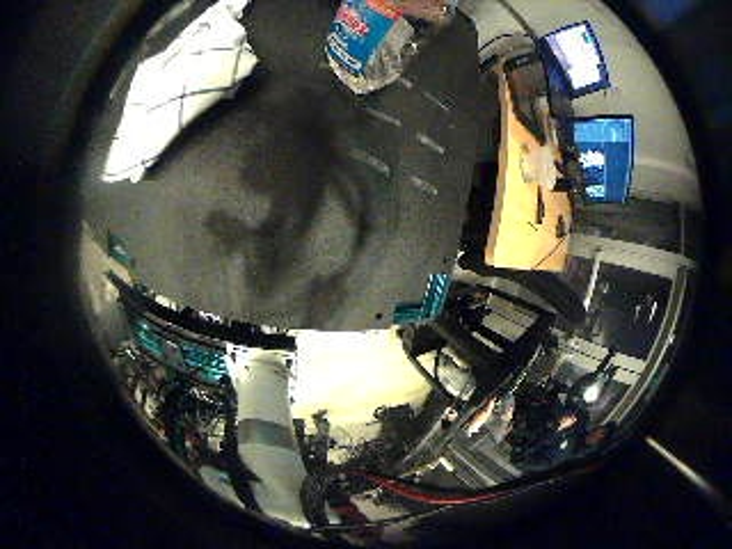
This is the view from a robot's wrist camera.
- Tell me how far into the scene point (401, 220) sits, measured from the camera. (Unit: millimetres)
- approximately 218 mm
- Give me the range from the camera to the wooden desk at (520, 195). (Unit: millimetres)
- approximately 395 mm
- Tell me the distance from the camera to point (490, 312). (Unit: millimetres)
- approximately 1514 mm
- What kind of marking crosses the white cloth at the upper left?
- Lines
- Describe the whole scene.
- A fisheye view shows a dark grey surface with a white lined cloth and a clear plastic package with a blue and red label near the top. On the right is a light wooden desk with two lit screens beside it. The lower part of the view is cluttered with cables and equipment.
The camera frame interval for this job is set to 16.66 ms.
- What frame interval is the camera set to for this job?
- The camera frame interval is set to 16.66 ms.
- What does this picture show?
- It shows a round, wide-angle view of a cluttered indoor workspace with a dark grey surface, a white cloth, a labelled plastic package and a desk with screens.
- Point (378, 108) or point (419, 138), farther from camera?
- point (419, 138)
